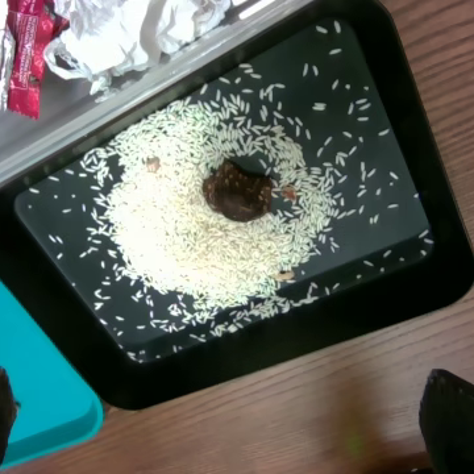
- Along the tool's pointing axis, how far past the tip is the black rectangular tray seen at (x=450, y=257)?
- Approx. 0.165 meters.
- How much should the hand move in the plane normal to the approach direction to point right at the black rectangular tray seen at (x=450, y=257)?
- The gripper should go 0.147 meters right and 0.052 meters down.
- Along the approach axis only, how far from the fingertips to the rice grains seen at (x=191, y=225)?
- 0.193 meters.
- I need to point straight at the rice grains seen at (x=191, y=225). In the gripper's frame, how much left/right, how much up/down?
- The in-plane displacement from the gripper axis to the rice grains seen at (x=191, y=225) amounts to 0.017 meters left and 0.043 meters down.
